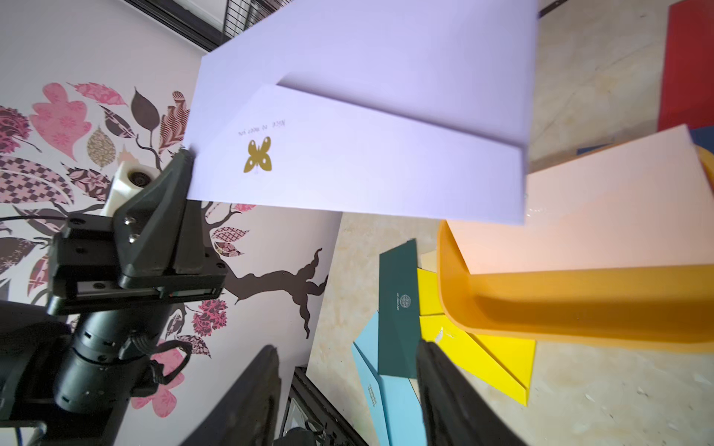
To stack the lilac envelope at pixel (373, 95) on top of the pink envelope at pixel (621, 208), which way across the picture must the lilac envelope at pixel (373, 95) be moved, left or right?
Right
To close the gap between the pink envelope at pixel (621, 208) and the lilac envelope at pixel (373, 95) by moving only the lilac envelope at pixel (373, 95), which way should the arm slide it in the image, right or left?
Right
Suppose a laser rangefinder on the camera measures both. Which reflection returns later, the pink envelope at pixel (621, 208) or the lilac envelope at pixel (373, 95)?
The pink envelope
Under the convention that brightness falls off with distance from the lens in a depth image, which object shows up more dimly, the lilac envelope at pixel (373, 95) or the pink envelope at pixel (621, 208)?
The pink envelope
